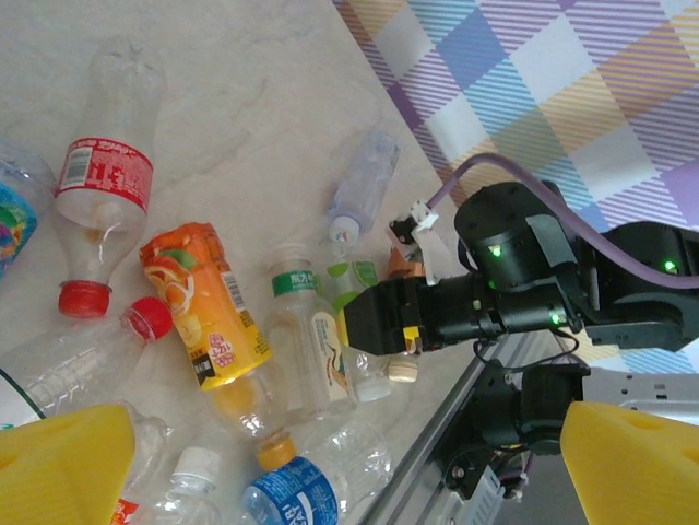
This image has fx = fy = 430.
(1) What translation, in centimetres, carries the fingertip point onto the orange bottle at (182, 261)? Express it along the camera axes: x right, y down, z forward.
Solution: (-12.2, -3.7, 23.1)
